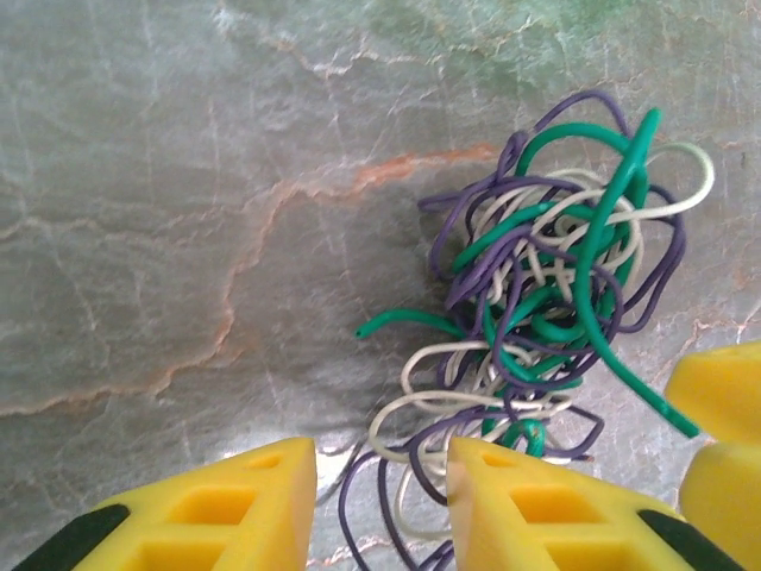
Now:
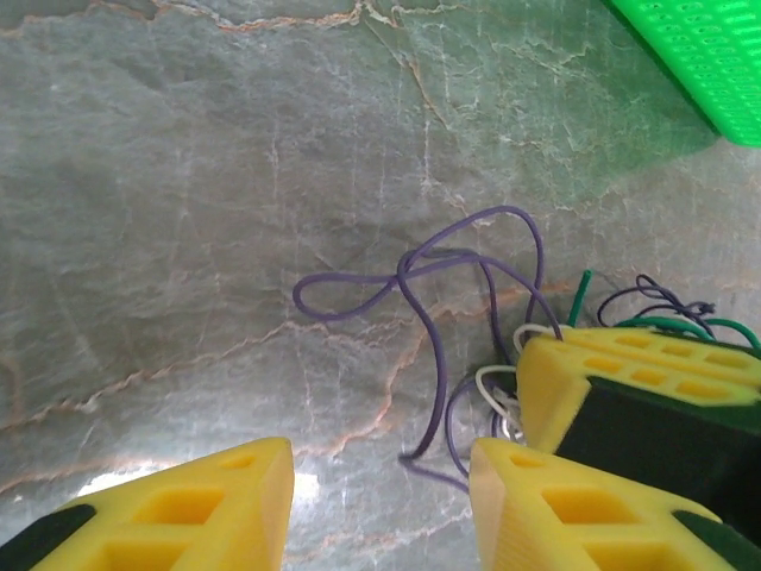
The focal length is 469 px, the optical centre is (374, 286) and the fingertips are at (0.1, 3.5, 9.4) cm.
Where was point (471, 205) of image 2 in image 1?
[307, 45]
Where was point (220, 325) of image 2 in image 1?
out of view
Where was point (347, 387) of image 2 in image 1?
[155, 303]
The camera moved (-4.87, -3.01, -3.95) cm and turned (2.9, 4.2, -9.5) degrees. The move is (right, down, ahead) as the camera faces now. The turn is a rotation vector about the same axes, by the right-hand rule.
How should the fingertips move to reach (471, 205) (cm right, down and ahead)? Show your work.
Match in image 1: (307, 45)
Lens distortion: small
Without the rotation = (307, 45) rotated by (-2.9, -4.2, 9.5) degrees = (312, 62)
Parallax in x = 312 − 471 = -159 px
Pixels from centre = 312 − 374 = -62 px
Depth = (focal length × move right − pixels from centre × move ahead) ÷ parallax = (469 × (-4.87) − (-62) × (-3.95)) ÷ (-159) = (-2284.03 − 244.9) ÷ (-159) = -2528.93 ÷ (-159) = 15.9 cm
Right of the camera = (x − centre x) × depth ÷ focal length = (471 − 374) × 15.9 ÷ 469 = 3.3 cm
Down from the camera = (y − centre y) × depth ÷ focal length = (205 − 286) × 15.9 ÷ 469 = -2.7 cm
From the fingertips = (right, down, depth) − fingertips = (3.3, -2.7, 15.9) − (0.1, 3.5, 9.4) = (3.2, -6.2, 6.5) cm
Between the fingers? no
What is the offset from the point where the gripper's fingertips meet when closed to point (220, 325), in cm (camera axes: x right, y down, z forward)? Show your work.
Match in image 1: out of view, so can't triangulate
Estimated depth ≈ 11.6 cm
Right of the camera = (x − centre x) × depth ÷ focal length = (220 − 374) × 11.6 ÷ 469 = -3.8 cm
Down from the camera = (y − centre y) × depth ÷ focal length = (325 − 286) × 11.6 ÷ 469 = 1.0 cm
From the fingertips = (right, down, depth) − fingertips = (-3.8, 1.0, 11.6) − (0.1, 3.5, 9.4) = (-3.9, -2.5, 2.2) cm
Between the fingers? no
